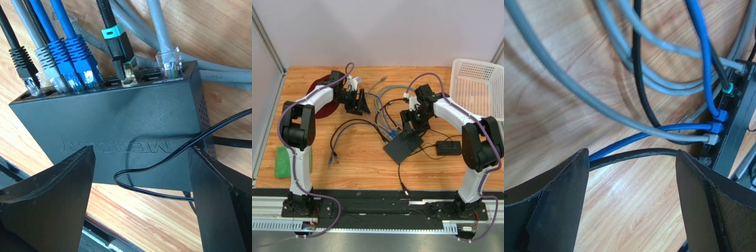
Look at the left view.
[INFO] Euclidean distance the spot at pixel 129,138 to the switch seen at 130,121: 1.7 cm
[INFO] the switch seen at 130,121 camera distance: 15.3 cm
[INFO] direct distance the spot at pixel 218,21–the spot at pixel 184,41: 2.4 cm
[INFO] the spot at pixel 129,138 range from camera: 16.4 cm
[INFO] the spot at pixel 119,92 → the spot at pixel 149,195 length: 13.4 cm
[INFO] measured depth of the spot at pixel 177,136: 14.4 cm
[INFO] the spot at pixel 184,41 depth: 14.9 cm
[INFO] nearer of the spot at pixel 218,21 and the spot at pixel 149,195: The spot at pixel 218,21
